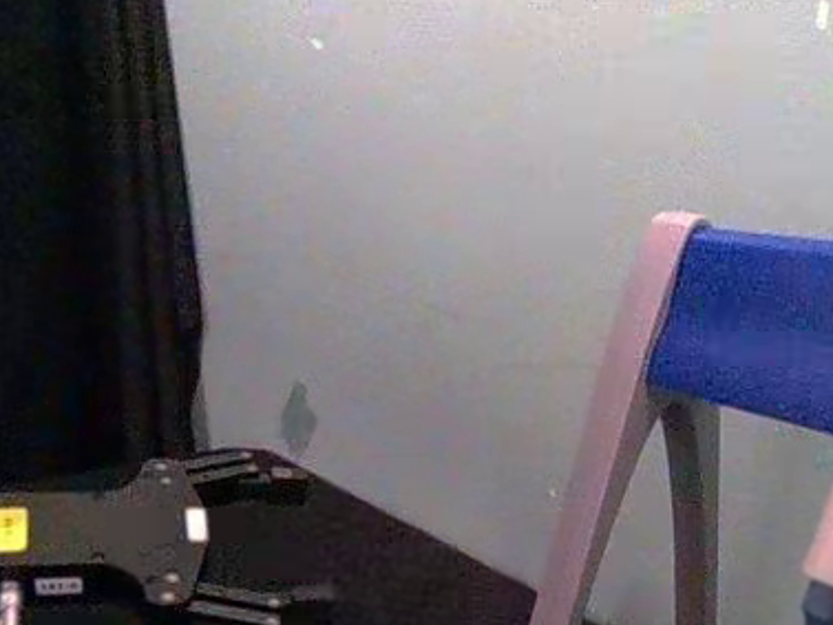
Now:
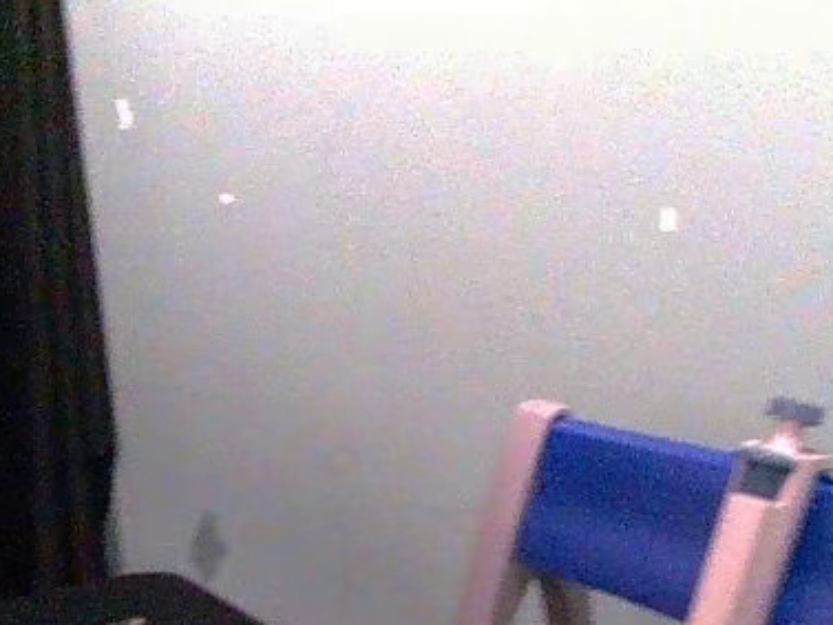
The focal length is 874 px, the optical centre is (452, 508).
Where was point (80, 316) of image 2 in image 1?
[169, 183]
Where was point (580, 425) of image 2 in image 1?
[723, 234]
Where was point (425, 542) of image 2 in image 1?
[528, 400]
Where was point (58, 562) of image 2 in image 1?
[150, 436]
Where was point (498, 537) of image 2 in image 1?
[627, 360]
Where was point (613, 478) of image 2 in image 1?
[762, 287]
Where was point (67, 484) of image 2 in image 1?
[158, 358]
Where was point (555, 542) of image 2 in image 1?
[692, 362]
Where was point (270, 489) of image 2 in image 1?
[364, 354]
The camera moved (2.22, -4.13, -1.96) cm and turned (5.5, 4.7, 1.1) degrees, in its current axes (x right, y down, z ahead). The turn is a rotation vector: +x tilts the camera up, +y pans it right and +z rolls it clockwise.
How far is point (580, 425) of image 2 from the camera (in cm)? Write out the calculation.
Match in image 1: (723, 234)
Lens distortion: small
Without the rotation = (723, 234) rotated by (-5.5, -4.7, -1.1) degrees = (636, 324)
Shift in y = 324 - 425 = -101 px
Pixels from centre = 324 - 508 = -184 px
Depth = (focal length * move down - pixels from centre * move ahead) / shift = (874 * (-4.13) - (-184) * (-1.96)) / (-101) = (-3609.62 - 360.64) / (-101) = -3970.26 / (-101) = 39.3 cm
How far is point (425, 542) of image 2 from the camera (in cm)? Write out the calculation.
Match in image 1: (528, 400)
Lens distortion: small
Without the rotation = (528, 400) rotated by (-5.5, -4.7, -1.1) degrees = (455, 484)
Shift in y = 484 - 542 = -58 px
Pixels from centre = 484 - 508 = -24 px
Depth = (focal length * move down - pixels from centre * move ahead) / shift = (874 * (-4.13) - (-24) * (-1.96)) / (-58) = (-3609.62 - 47.04) / (-58) = -3656.66 / (-58) = 63.0 cm
